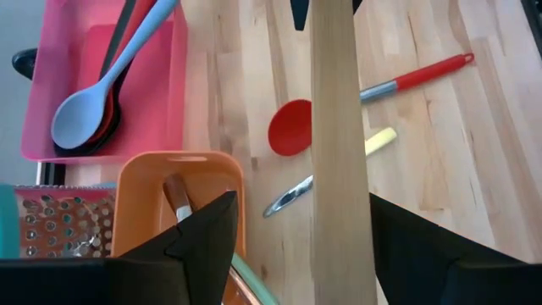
How far off is the pink bin at (157, 93) from whoever took this picture?
0.414 m

Need to align with the pink bin at (157, 93): what's my horizontal and vertical correction?
0.187 m to the left; 0.001 m up

